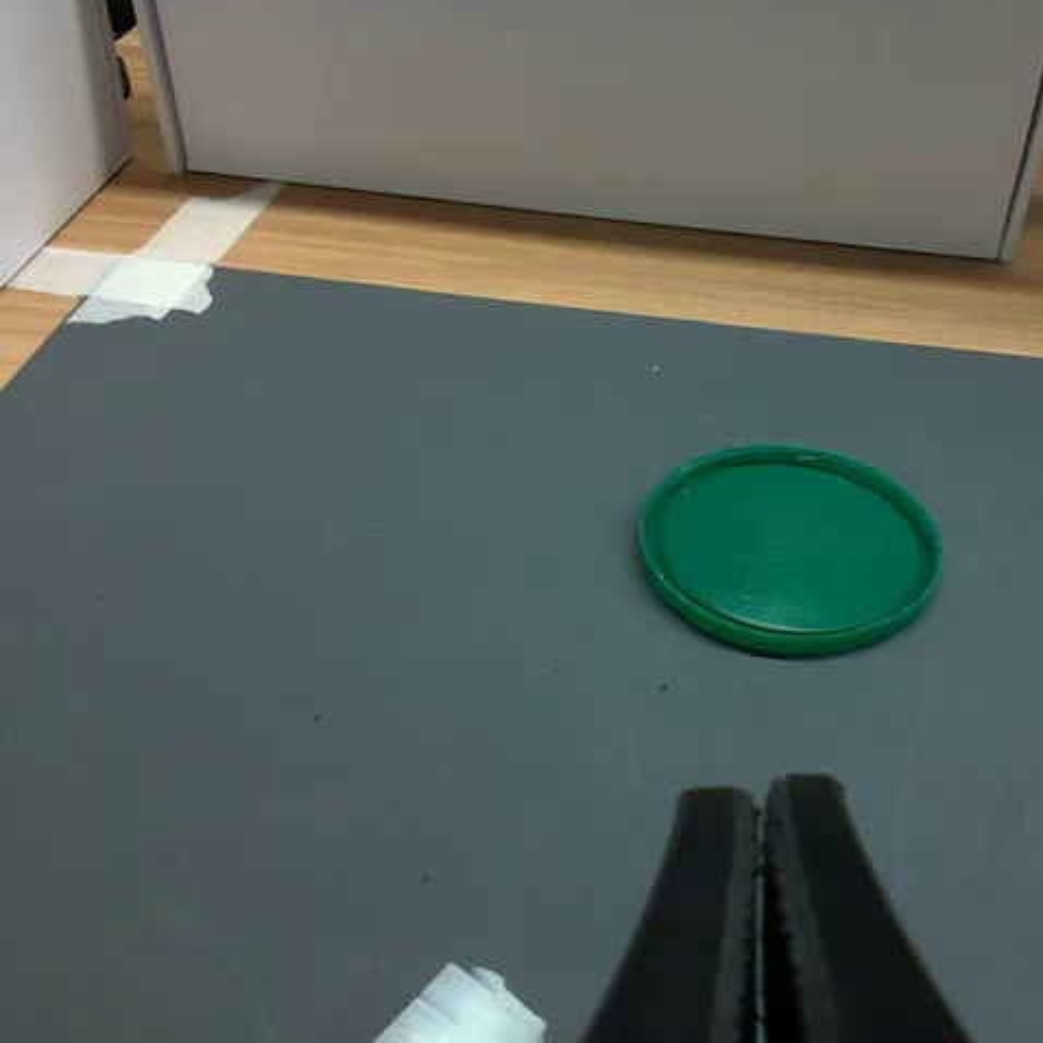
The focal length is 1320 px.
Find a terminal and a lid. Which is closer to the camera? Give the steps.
Terminal: pixel (461, 1013), depth ≈ 27.2 cm
Lid: pixel (786, 546), depth ≈ 38.9 cm
Compare the depths: 27.2 < 38.9
Closer: terminal
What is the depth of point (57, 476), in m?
0.398
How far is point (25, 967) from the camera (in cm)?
27.4
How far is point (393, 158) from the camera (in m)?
0.547
